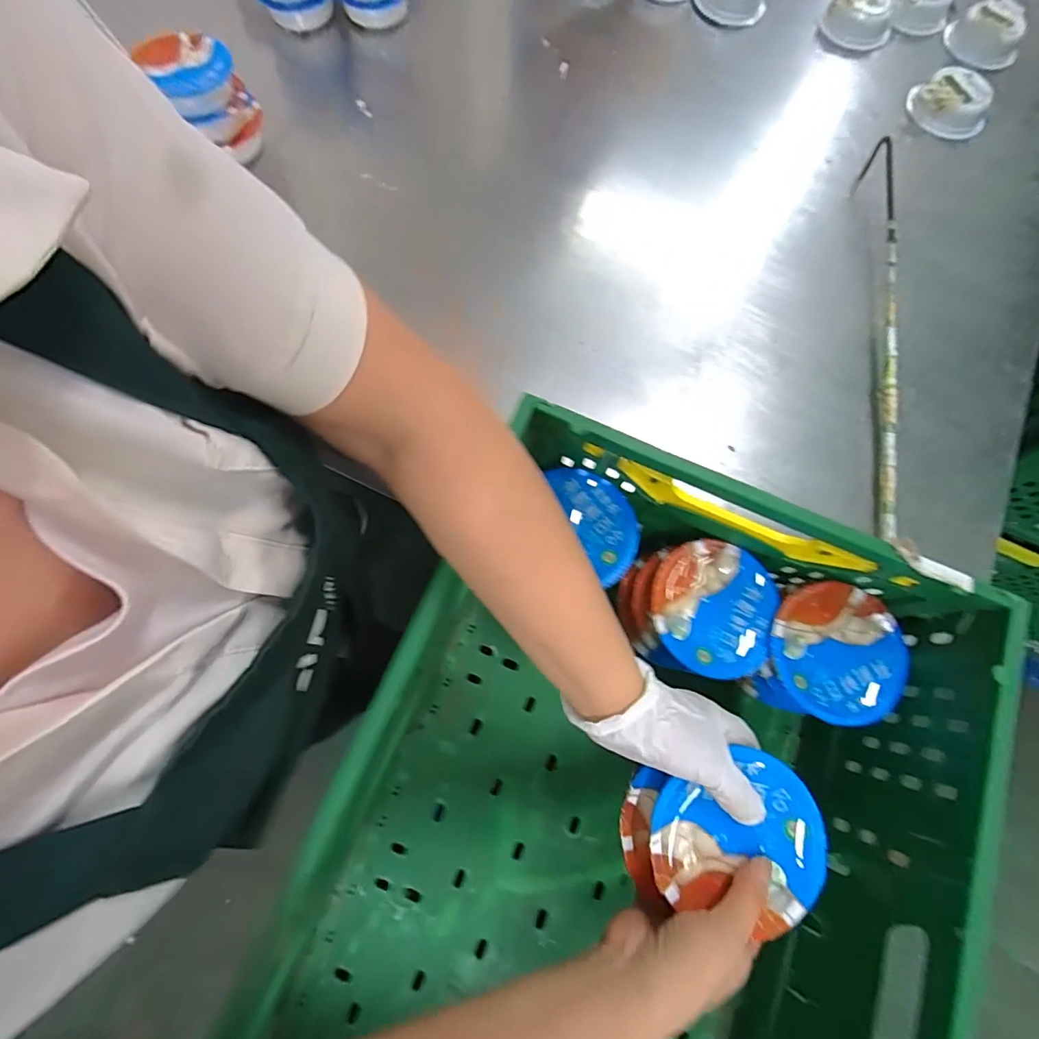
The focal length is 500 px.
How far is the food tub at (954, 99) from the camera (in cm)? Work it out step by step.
Edges: (905, 104), (992, 104)
True span ≈ 13.1 cm
Span in the image = 992 - 905 = 87 px
Distance = focal length × true span / span in the image = 500 × 13.1 / 87 = 75.3 cm
